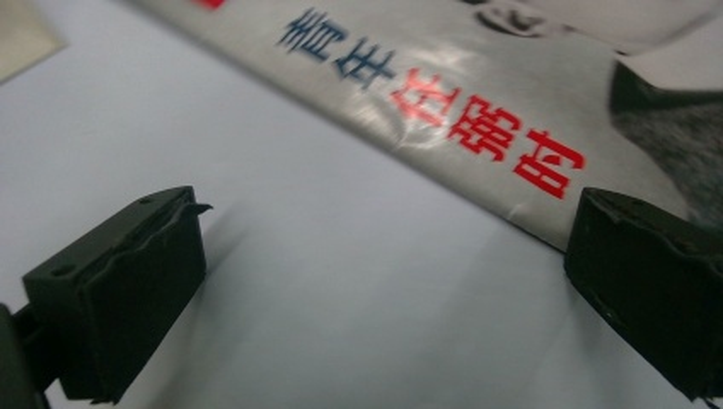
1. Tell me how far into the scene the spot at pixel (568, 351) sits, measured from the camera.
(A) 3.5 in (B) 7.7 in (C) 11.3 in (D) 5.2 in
A
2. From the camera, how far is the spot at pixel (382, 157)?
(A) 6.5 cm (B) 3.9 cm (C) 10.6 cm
C
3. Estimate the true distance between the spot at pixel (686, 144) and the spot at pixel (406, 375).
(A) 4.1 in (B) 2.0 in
A
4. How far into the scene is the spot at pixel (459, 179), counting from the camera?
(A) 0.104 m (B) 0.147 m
A
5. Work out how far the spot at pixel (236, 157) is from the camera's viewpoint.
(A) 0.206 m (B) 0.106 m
B
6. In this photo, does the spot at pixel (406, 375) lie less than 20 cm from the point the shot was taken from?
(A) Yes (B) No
A
